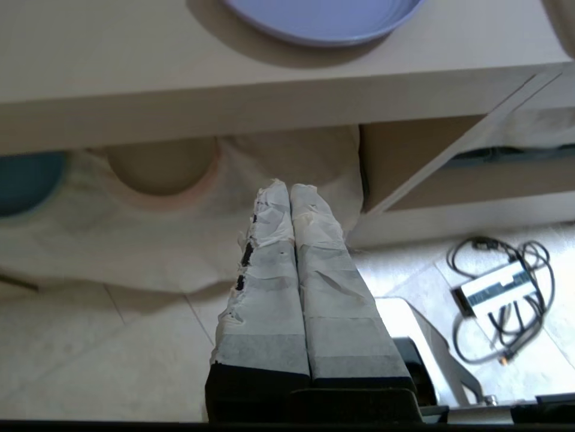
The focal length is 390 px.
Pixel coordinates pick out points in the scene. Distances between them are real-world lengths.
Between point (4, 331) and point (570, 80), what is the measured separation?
4.172 feet

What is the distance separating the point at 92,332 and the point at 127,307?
112 mm

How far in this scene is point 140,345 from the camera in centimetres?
102.7

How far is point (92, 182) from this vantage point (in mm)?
660

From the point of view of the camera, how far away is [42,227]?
62.9 centimetres

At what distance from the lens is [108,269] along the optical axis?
0.666m

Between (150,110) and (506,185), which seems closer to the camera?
(150,110)

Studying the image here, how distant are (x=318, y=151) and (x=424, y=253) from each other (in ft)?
2.196

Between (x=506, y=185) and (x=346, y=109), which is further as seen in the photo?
(x=506, y=185)

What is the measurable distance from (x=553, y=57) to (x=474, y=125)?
0.151m

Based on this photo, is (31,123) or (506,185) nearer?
(31,123)

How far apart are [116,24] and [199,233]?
1.502 feet

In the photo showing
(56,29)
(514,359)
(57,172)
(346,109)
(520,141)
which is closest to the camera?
(56,29)

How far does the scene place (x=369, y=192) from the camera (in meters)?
0.814

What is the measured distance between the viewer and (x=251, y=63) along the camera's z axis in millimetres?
294

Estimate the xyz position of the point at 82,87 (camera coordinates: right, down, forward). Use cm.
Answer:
(-14.5, -9.0, 26.3)

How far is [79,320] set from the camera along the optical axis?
1.021 metres

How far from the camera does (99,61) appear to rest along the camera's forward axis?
0.888 feet

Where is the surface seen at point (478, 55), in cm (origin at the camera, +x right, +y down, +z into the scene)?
(15.9, -13.4, 33.7)

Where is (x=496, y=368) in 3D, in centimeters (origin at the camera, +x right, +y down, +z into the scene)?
(63.3, 46.2, 121.7)

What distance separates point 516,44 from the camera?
0.348 m

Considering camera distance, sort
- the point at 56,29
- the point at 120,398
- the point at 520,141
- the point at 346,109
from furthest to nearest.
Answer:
the point at 120,398, the point at 520,141, the point at 346,109, the point at 56,29

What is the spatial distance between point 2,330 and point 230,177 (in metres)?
0.803
